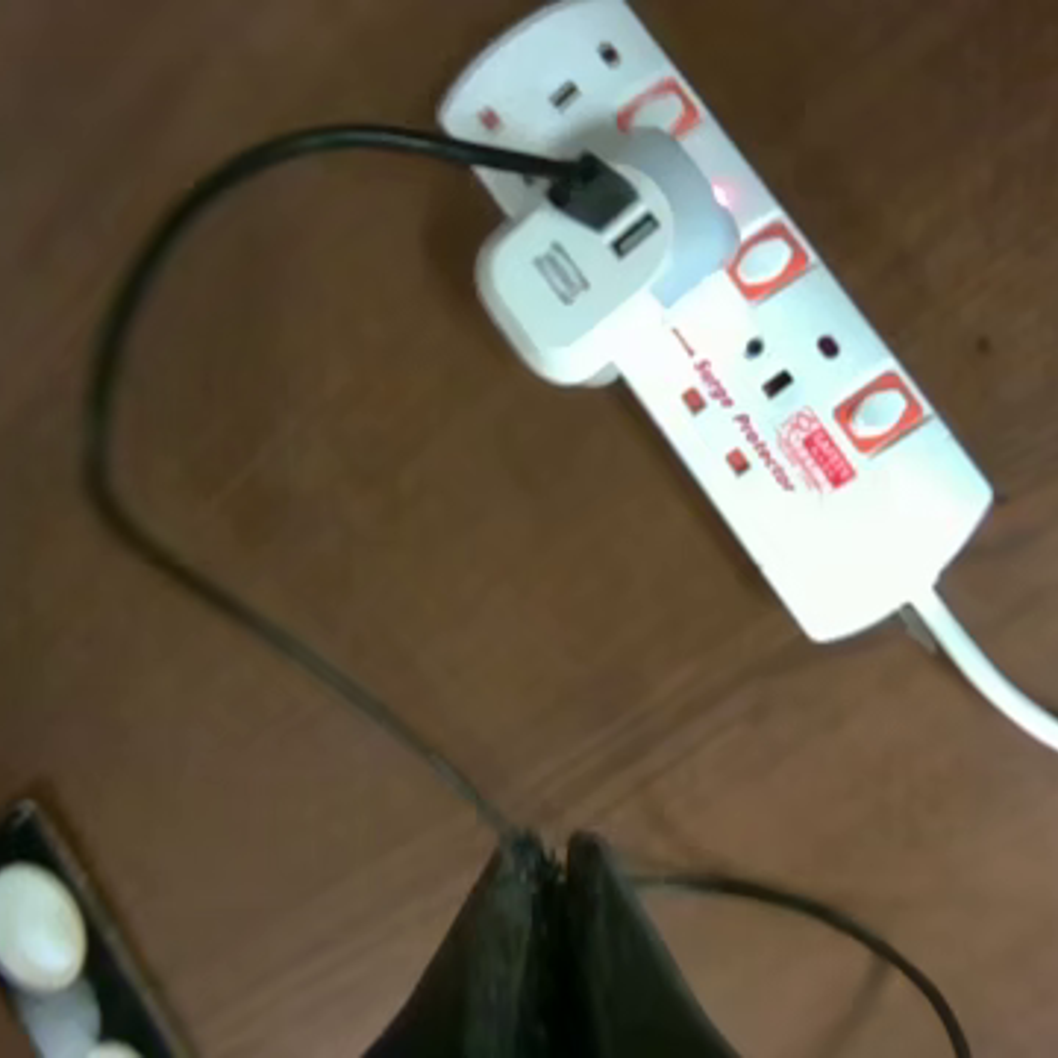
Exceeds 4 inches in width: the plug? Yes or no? no
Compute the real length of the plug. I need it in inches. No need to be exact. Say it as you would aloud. three inches
